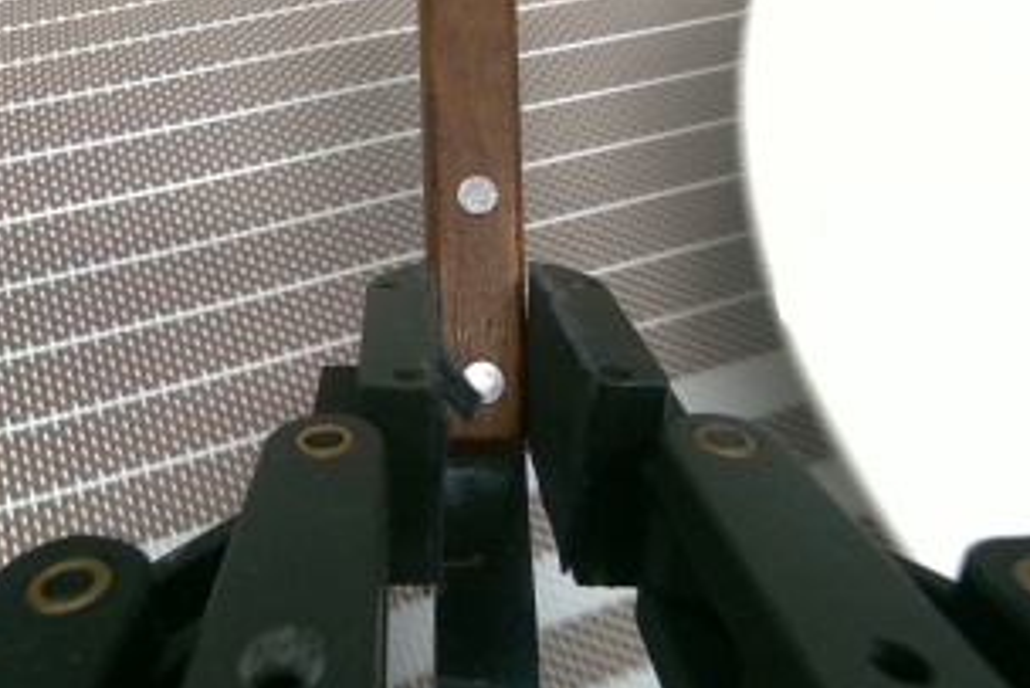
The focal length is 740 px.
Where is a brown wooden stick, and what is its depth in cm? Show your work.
Pixel: (462, 232)
Edges: (424, 182), (519, 179)
Size in the image = sqrt((519 - 424)^2 + (182 - 179)^2) = 95 px
Real size: about 1.3 cm
Depth = focal length * real size / size in the image = 740 * 1.3 / 95 = 10.1 cm
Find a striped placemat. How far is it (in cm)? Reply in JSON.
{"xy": [174, 137], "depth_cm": 14.5}
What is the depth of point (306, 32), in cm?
15.6
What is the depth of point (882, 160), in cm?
13.9
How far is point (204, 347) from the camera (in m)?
0.133
